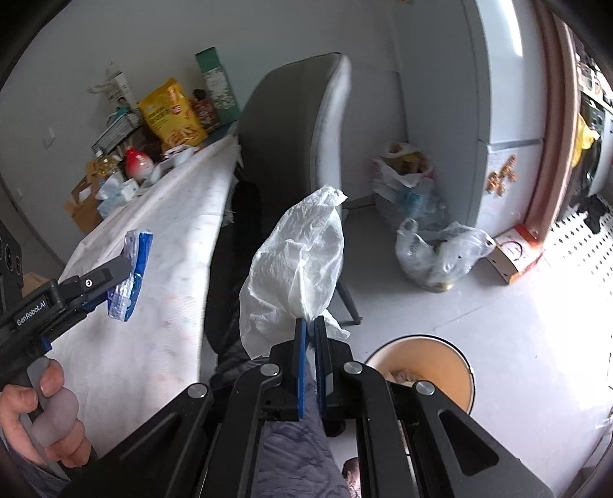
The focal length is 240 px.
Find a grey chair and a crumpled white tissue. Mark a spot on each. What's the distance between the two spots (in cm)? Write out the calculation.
Grey chair: pixel (291, 153), depth ≈ 54.6 cm
Crumpled white tissue: pixel (295, 264), depth ≈ 12.6 cm
Difference across the image ≈ 27.7 cm
Depth difference = 54.6 − 12.6 = 42.0 cm
Straight-line distance = √(difference across the image² + depth difference²) = √(27.7² + 42.0²) = 50.3 cm
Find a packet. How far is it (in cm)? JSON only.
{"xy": [132, 276], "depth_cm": 14.1}
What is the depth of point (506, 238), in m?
0.782
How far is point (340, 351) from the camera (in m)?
0.092
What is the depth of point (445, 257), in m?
0.746
